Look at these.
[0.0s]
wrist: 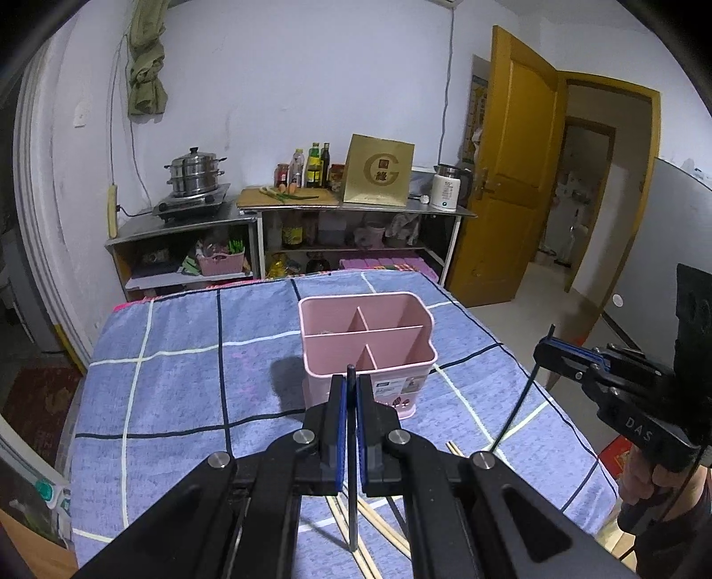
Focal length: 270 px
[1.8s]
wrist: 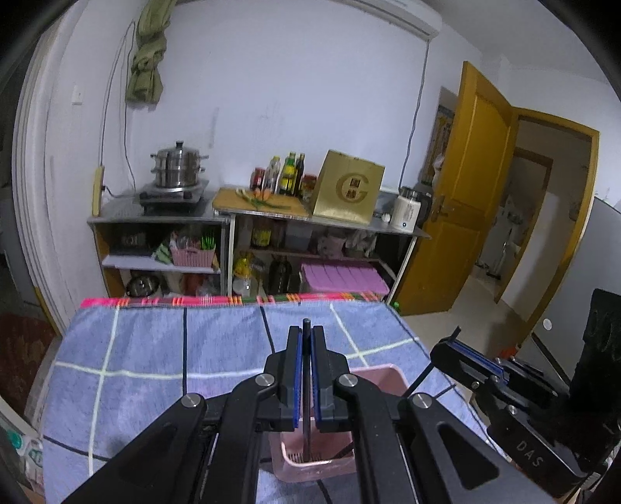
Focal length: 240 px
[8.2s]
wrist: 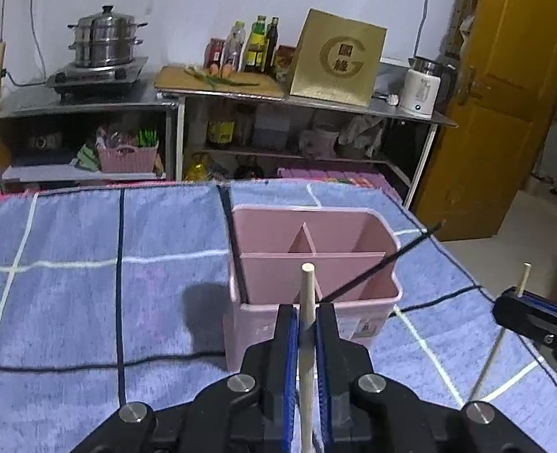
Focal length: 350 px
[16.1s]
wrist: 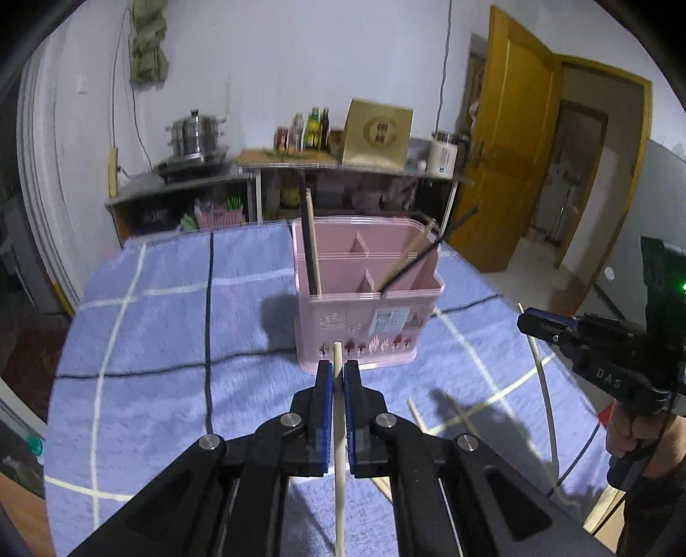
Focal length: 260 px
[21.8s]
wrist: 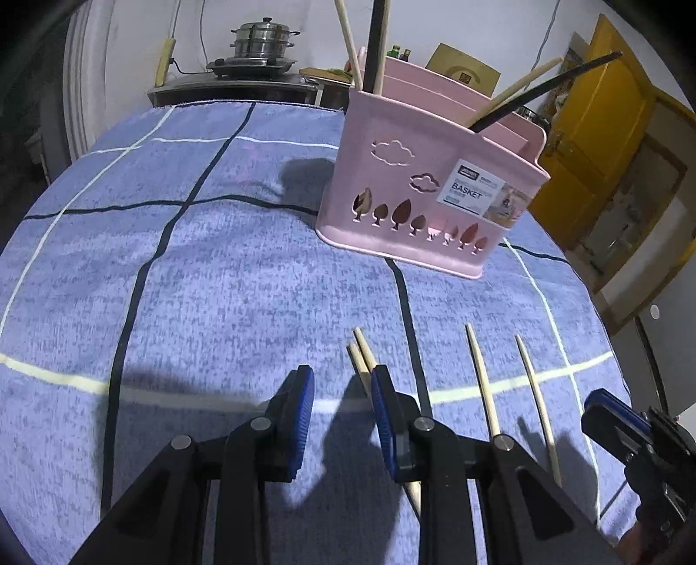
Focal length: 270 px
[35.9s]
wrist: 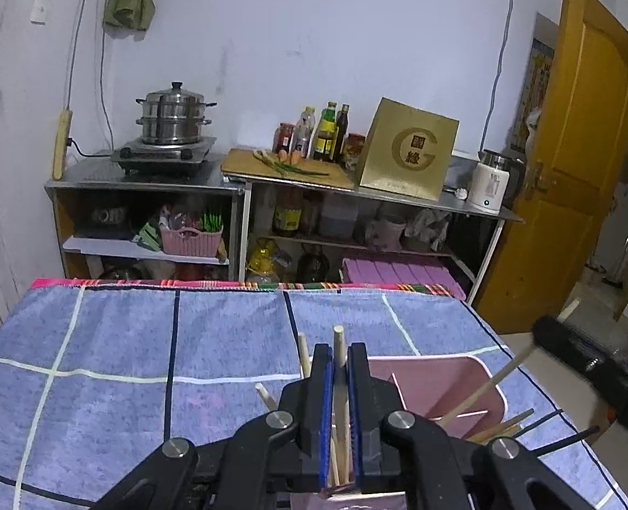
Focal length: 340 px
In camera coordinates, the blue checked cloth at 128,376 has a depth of 12.8 inches.
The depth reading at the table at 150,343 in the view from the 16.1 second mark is 11.0 inches.
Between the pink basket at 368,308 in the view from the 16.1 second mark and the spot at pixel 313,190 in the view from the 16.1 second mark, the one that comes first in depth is the pink basket at 368,308 in the view from the 16.1 second mark.
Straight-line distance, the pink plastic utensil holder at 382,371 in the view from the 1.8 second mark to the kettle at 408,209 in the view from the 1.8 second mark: 43.8 inches.
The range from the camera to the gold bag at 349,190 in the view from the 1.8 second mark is 41.5 inches.
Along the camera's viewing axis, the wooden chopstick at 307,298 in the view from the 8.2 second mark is 4.8 inches out.
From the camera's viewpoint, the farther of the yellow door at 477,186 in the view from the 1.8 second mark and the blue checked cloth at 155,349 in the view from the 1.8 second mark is the yellow door.
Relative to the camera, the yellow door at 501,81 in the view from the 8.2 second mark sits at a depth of 51.6 inches.
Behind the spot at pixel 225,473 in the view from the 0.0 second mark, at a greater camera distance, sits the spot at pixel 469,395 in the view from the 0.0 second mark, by 12.6 inches.
